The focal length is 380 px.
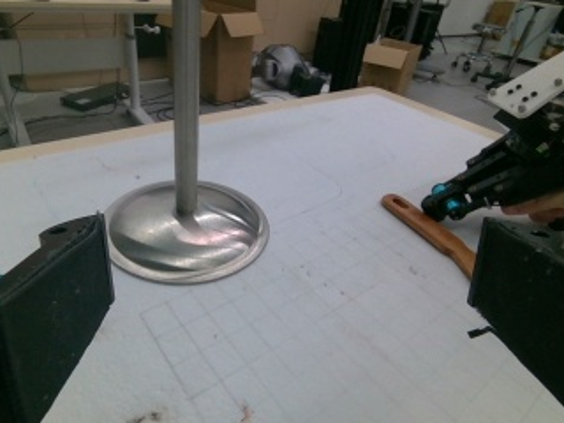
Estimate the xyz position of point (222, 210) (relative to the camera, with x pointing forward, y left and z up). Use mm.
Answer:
(357, 56, 1)

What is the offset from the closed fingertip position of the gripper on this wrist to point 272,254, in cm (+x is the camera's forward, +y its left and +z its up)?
(21.1, 1.0, -3.0)

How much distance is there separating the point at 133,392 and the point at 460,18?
181.97 inches

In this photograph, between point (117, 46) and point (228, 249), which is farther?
point (117, 46)

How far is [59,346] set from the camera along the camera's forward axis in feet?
0.209

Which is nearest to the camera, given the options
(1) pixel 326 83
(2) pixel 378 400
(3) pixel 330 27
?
(2) pixel 378 400

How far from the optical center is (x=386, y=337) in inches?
10.66

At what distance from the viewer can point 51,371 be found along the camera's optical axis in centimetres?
6.2

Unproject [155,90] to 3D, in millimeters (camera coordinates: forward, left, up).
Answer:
(2363, 803, 769)

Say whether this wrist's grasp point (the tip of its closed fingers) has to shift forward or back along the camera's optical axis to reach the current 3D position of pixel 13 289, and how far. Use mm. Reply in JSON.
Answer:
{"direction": "back", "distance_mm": 59}

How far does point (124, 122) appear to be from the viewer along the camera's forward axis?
195.8 centimetres

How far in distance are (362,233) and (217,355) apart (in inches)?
7.44

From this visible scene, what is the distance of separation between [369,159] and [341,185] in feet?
0.303

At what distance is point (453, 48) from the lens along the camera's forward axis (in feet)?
13.282

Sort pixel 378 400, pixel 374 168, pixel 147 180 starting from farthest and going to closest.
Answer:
pixel 374 168, pixel 147 180, pixel 378 400

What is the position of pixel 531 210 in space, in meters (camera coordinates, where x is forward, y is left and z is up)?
(0.365, -0.226, 0.001)

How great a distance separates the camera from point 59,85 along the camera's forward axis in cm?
217.3

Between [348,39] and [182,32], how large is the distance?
4.790ft

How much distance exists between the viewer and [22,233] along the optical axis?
0.299 meters

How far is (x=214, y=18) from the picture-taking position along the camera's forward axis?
6.493 feet

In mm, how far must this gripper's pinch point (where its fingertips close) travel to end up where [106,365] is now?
171

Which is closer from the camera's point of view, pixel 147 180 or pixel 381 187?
pixel 147 180

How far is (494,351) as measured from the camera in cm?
27.8

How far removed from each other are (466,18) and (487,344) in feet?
14.709

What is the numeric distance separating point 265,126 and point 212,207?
237mm

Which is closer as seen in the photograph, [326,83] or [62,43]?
[62,43]

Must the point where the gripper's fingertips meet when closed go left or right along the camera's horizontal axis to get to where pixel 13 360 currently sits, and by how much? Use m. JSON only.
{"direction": "left", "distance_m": 0.040}
